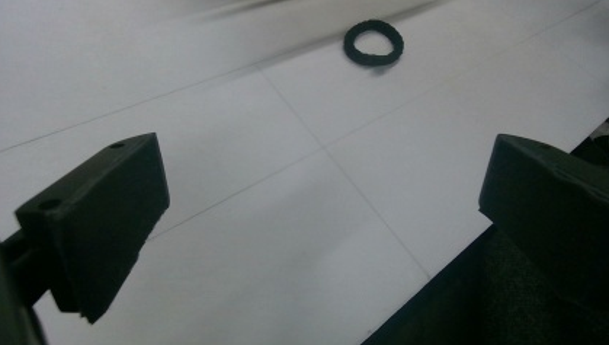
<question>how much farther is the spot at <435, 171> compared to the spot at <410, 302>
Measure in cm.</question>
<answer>4.9 cm</answer>
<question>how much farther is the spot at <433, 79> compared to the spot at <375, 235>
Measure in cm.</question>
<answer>8.4 cm</answer>
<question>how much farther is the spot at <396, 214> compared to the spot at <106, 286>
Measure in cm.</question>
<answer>13.9 cm</answer>
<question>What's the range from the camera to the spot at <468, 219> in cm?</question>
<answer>21.2 cm</answer>
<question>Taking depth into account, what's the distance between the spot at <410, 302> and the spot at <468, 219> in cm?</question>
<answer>7.4 cm</answer>
